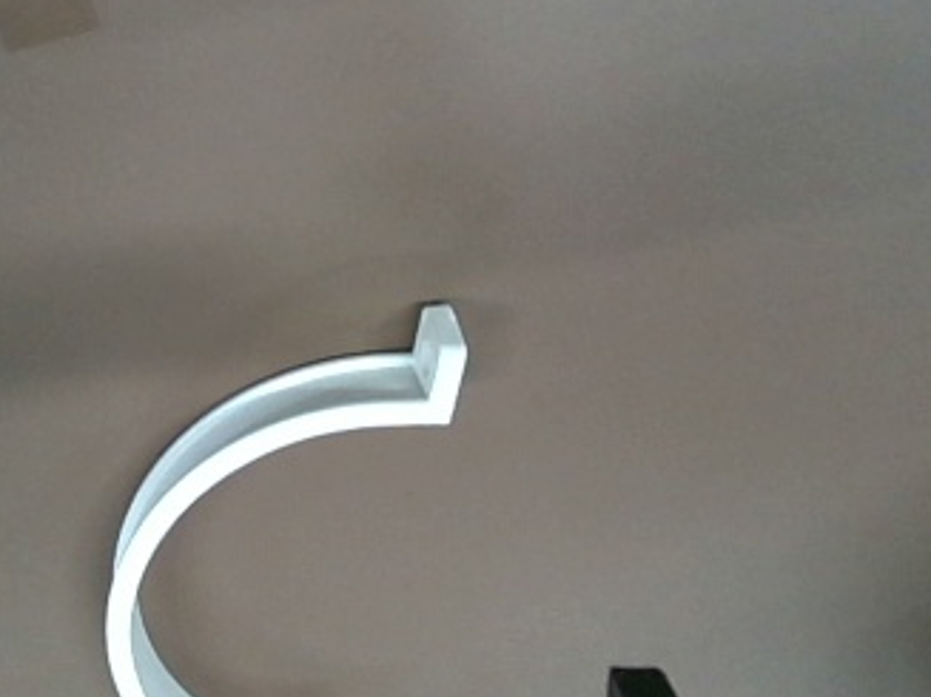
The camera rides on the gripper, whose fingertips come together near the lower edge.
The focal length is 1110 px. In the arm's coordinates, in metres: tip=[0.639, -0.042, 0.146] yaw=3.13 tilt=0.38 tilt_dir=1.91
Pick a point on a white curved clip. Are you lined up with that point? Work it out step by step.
White curved clip: at (363, 391)
Spot straight below the gripper: (241, 270)
Gap right in the image ≈ 0.031 m
Gap up in the image ≈ -0.033 m
Image right, in the arm's axes = (cos(yaw), sin(yaw)) = (cos(3.13), sin(3.13)) = (-1.000, 0.012)
Image up, in the arm's axes = (-sin(yaw), cos(yaw)) = (-0.012, -1.000)
Move = gap right × image right + gap up × image up = 0.031 × (-1.000, 0.012) + (-0.033) × (-0.012, -1.000) = (-0.031, 0.033) m
Goal = tip + move = (0.639, -0.042) + (-0.031, 0.033) = (0.608, -0.009) m
Distance to move = √((-0.031)² + 0.033²) = 0.045 m
Lined up (within 0.02 m)? 0.045 ≥ 0.02, so no
